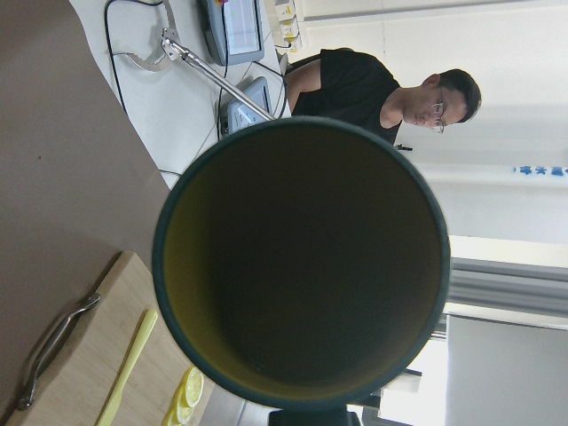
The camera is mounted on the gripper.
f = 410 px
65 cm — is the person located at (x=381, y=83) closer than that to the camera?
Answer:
No
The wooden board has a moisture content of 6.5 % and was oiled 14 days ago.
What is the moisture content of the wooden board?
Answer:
6.5 %
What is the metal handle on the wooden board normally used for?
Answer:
It is normally used for gripping the board to lift or carry it.
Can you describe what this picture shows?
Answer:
A sideways view of a room shows a large round, dark-rimmed object up close in front of a table with a wooden board and lemon slices, while a man in glasses and a black T-shirt sits in the background.
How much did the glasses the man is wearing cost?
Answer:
I can't tell what the glasses cost from the photo.
